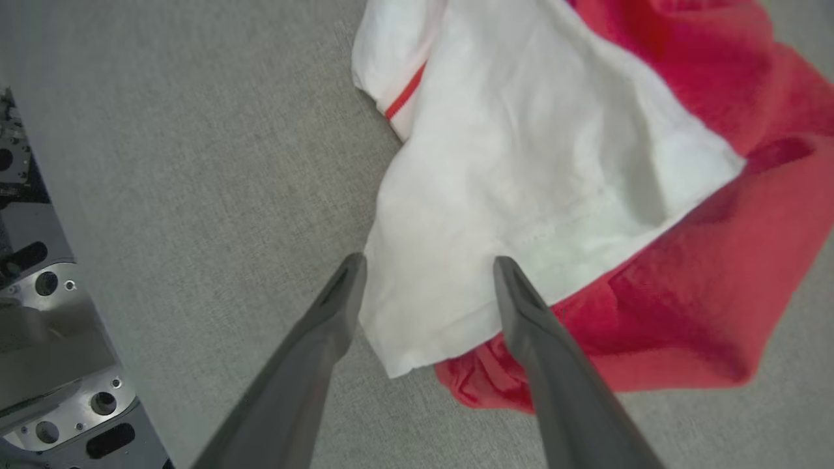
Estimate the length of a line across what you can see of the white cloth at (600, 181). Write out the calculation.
Physical size ~ 9.5 cm
Edges: (380, 188), (731, 178)
Size in pixels = sqrt((731 - 380)**2 + (188 - 178)**2) = 351 px
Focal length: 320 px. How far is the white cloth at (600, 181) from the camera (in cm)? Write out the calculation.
Distance = focal length * physical size / size in pixels = 320 * 9.5 / 351 = 8.7 cm
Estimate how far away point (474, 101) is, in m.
0.108
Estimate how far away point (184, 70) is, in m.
0.147
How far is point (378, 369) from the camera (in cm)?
14.4
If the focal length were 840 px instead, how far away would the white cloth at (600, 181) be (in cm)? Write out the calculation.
Distance = focal length * physical size / size in pixels = 840 * 9.5 / 351 = 22.7 cm
